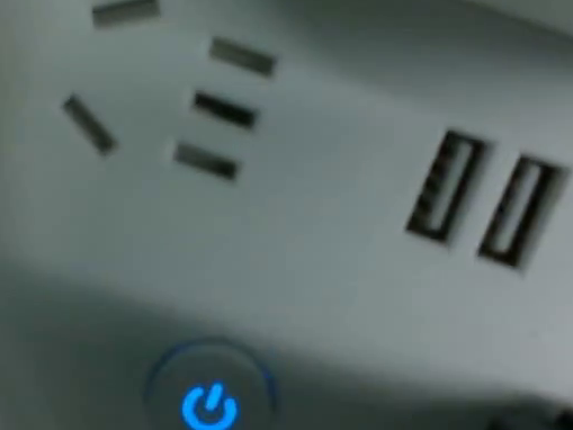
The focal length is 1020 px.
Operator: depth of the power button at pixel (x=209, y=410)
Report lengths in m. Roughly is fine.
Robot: 0.12 meters
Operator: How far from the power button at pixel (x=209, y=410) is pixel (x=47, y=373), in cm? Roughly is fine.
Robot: 2 centimeters
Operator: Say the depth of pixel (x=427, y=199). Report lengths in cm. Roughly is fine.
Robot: 12 centimeters
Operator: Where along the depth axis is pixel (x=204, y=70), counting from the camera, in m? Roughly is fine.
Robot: 0.12 meters
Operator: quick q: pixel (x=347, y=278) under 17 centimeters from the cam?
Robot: Yes
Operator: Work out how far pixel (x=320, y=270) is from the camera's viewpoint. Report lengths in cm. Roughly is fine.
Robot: 12 centimeters
